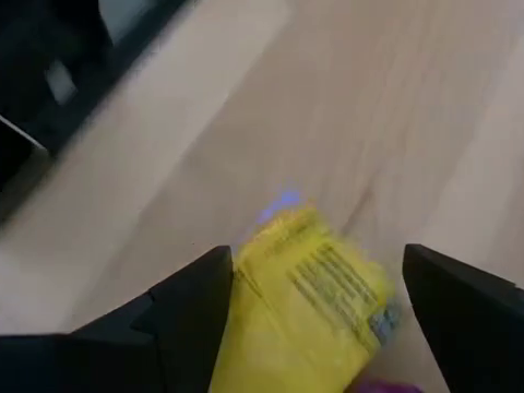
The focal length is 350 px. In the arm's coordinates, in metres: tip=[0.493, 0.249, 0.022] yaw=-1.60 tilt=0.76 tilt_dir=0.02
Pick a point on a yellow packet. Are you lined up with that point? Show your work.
Yellow packet: at (314, 311)
Going straight down, the gripper lands at: (316, 258)
Gap right in the image ≈ -0.002 m
Gap up in the image ≈ -0.016 m
Image right, in the arm's axes = (cos(yaw), sin(yaw)) = (cos(-1.60), sin(-1.60)) = (-0.029, -1.000)
Image up, in the arm's axes = (-sin(yaw), cos(yaw)) = (1.000, -0.029)
Move = gap right × image right + gap up × image up = -0.002 × (-0.029, -1.000) + (-0.016) × (1.000, -0.029) = (-0.016, 0.002) m
New position = tip + move = (0.493, 0.249) + (-0.016, 0.002) = (0.477, 0.251) m
Distance to move = √((-0.016)² + 0.002²) = 0.016 m
Lined up (within 0.02 m)? 0.016 < 0.02, so yes
